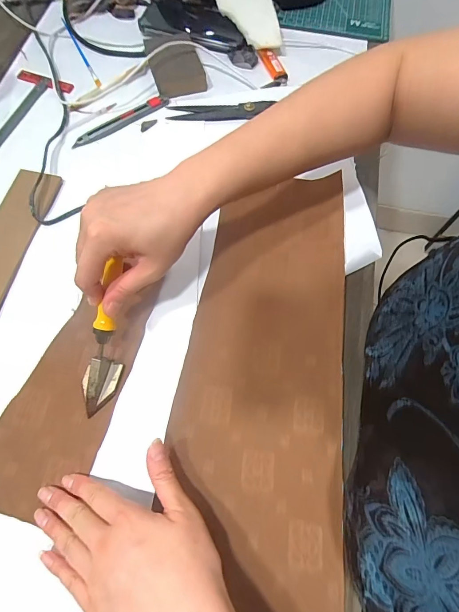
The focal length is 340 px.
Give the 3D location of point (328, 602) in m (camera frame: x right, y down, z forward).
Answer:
(0.082, 0.245, 0.281)

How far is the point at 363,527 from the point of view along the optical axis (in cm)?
20.3

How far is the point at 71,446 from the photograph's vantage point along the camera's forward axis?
1.061ft

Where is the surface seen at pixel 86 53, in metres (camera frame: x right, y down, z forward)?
(-0.235, -0.416, 0.558)

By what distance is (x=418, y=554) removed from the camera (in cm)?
17.0

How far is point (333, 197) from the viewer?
1.386 ft

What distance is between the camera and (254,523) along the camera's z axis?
0.30 meters

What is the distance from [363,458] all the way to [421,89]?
282 millimetres

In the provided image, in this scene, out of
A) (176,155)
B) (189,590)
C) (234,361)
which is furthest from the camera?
(176,155)

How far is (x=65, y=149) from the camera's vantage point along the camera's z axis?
0.46 metres

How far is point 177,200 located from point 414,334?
0.20 metres

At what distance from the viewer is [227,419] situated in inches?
13.15

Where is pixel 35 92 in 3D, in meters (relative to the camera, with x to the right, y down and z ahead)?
(-0.296, -0.326, 0.519)

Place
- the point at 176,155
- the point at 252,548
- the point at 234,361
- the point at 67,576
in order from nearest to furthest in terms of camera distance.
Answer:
1. the point at 67,576
2. the point at 252,548
3. the point at 234,361
4. the point at 176,155

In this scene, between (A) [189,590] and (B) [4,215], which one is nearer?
(A) [189,590]

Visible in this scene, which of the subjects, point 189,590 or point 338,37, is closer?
point 189,590

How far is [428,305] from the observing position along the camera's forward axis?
217 millimetres

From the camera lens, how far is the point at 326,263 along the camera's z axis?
39.1 centimetres

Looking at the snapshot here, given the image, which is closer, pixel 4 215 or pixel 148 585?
pixel 148 585

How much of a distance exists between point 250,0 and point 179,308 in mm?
519

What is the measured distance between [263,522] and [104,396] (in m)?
0.19

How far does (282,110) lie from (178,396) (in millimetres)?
277

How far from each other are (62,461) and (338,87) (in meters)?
0.41
